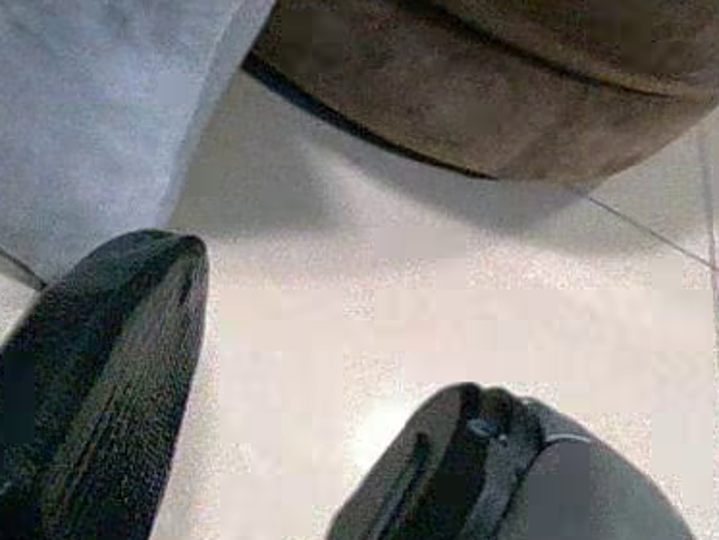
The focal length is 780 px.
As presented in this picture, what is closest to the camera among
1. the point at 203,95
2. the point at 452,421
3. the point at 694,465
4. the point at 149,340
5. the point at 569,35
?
the point at 149,340

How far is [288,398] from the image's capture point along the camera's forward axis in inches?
21.14

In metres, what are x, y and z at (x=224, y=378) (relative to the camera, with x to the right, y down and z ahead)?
(-0.087, 0.069, 0.524)

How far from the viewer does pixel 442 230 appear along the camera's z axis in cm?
66.4

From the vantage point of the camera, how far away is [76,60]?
1.240 feet

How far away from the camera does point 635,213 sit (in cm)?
78.8

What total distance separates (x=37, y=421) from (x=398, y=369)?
0.526 metres

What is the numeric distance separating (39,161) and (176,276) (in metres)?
0.359

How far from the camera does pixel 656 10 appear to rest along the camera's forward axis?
457mm

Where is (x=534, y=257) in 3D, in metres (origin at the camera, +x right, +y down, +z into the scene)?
(0.156, -0.012, 0.698)

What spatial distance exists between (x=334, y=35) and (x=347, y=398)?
10.09 inches

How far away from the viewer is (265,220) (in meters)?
0.594

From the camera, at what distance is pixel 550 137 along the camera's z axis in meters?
0.602

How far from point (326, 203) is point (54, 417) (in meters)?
0.564

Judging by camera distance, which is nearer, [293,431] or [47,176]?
[47,176]

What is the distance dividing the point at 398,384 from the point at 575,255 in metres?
0.244

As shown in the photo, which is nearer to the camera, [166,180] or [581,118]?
[166,180]

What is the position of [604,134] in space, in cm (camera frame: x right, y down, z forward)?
(19.1, -10.7, 59.9)

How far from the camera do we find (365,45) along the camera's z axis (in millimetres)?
550

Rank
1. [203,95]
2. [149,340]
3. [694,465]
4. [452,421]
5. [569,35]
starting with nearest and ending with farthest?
[149,340], [452,421], [203,95], [569,35], [694,465]

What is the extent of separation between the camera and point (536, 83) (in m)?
0.548

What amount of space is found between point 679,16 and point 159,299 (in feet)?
1.512
